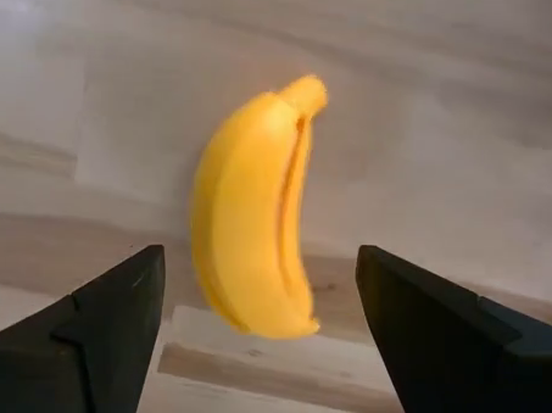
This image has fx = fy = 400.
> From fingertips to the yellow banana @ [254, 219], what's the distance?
About 1.4 cm
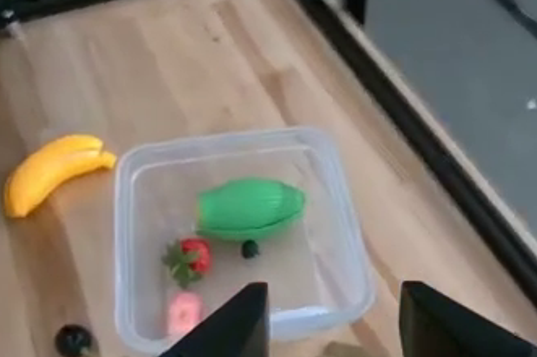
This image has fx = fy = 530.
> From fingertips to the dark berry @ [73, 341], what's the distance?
About 32.3 cm
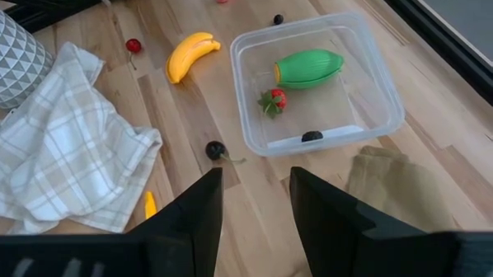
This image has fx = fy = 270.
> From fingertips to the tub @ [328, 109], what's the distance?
About 27.9 cm
